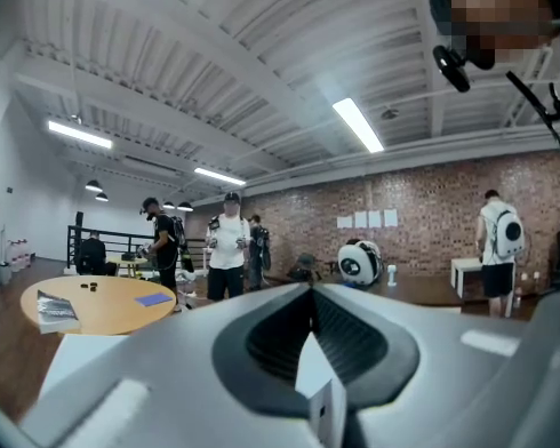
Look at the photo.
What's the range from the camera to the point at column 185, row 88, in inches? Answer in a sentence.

The point at column 185, row 88 appears at a camera distance of 67.9 in.

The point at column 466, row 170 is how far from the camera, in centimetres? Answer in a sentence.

The z-distance from the camera to the point at column 466, row 170 is 169.1 cm.

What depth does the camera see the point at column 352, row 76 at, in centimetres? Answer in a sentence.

From where the picture was taken, the point at column 352, row 76 is about 137.9 cm away.

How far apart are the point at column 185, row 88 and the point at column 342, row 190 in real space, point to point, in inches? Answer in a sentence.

The distance separating the point at column 185, row 88 and the point at column 342, row 190 is roughly 120.6 in.

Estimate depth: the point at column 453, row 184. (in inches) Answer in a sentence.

The camera is separated from the point at column 453, row 184 by 73.2 in.

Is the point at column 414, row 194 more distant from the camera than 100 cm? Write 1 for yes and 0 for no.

1

